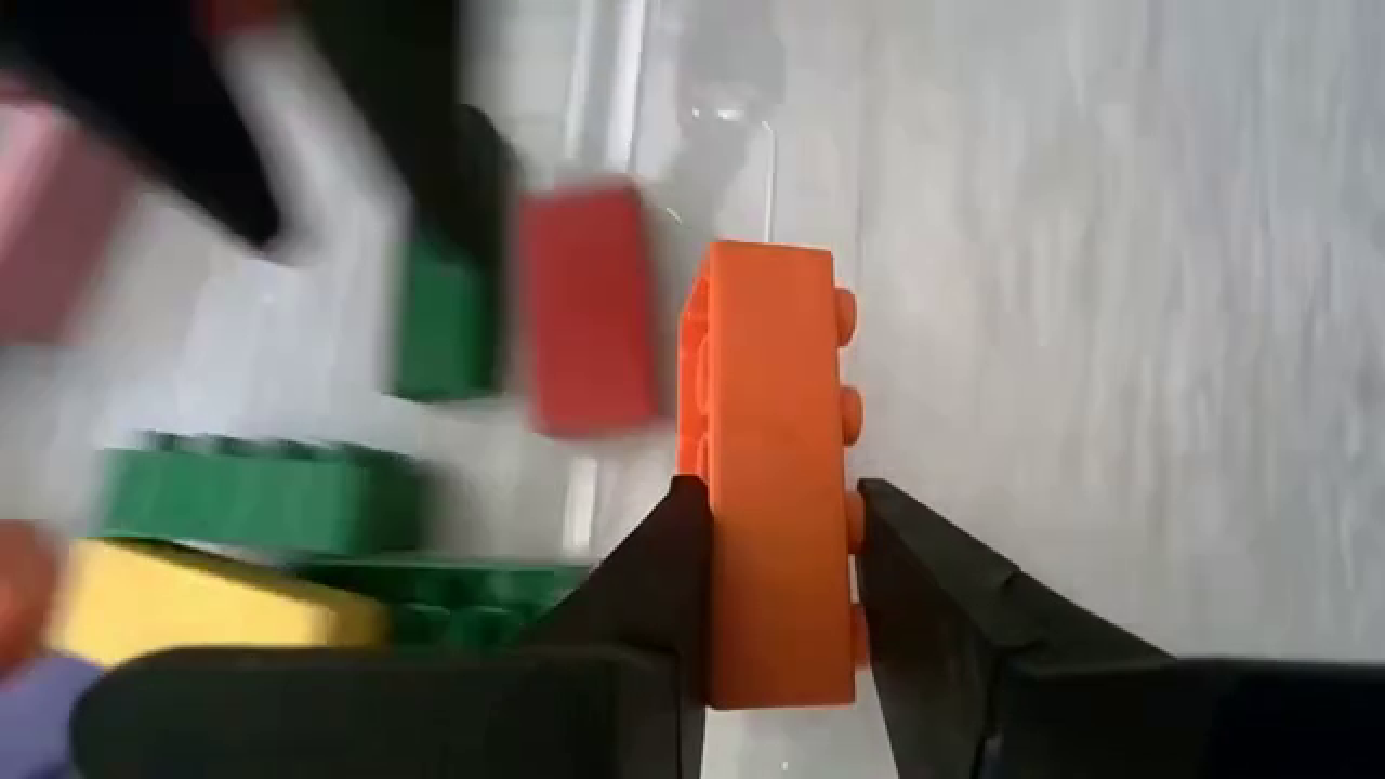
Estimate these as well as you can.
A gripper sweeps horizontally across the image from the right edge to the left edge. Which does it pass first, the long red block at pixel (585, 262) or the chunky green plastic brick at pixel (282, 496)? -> the long red block
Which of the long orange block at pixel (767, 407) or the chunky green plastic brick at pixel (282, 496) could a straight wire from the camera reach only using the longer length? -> the chunky green plastic brick
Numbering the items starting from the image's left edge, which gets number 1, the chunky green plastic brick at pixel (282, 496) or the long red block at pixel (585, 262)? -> the chunky green plastic brick
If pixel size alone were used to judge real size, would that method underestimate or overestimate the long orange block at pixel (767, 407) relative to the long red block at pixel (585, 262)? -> overestimate
